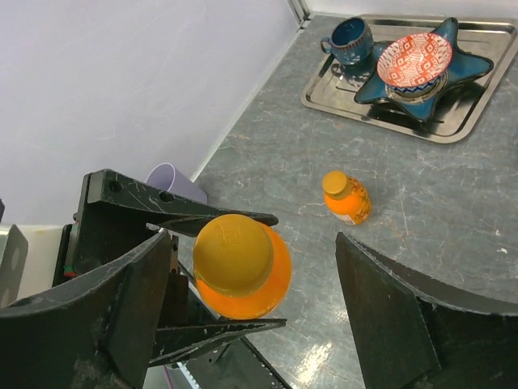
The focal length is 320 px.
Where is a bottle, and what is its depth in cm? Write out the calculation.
Location: (346, 198)
Endpoints: (331, 211), (359, 183)
Span in the image = √((359 − 331)² + (211 − 183)²) = 40 px
Physical span ≈ 6.2 cm
Depth = focal length × physical span / span in the image = 320 × 6.2 / 40 = 49.6 cm
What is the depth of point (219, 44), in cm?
76.1
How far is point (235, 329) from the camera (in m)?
0.194
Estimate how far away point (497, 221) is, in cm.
44.9
